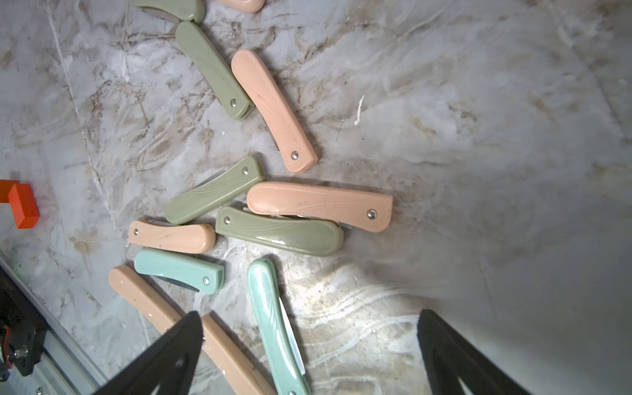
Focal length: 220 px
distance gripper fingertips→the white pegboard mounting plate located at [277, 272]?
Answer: There isn't a white pegboard mounting plate in this view.
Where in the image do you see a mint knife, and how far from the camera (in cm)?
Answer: [273, 325], 15.1 centimeters
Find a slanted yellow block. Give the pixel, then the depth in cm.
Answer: I can't spot any slanted yellow block.
